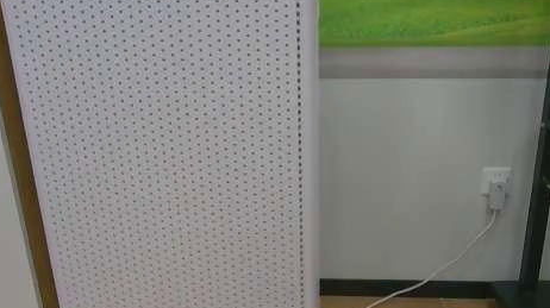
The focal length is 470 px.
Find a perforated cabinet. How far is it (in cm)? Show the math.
Pixel: (157, 140)
Edges: (31, 151), (317, 147)
Size in the image = √((317 - 31)² + (151 - 147)²) = 286 px
Real size ≈ 55.6 cm
Depth = focal length · real size / size in the image = 470 · 55.6 / 286 = 91.4 cm
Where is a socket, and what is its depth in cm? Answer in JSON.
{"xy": [498, 184], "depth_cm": 139.7}
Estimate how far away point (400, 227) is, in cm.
148.1
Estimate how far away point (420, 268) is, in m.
1.521
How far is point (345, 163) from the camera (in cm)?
142.3
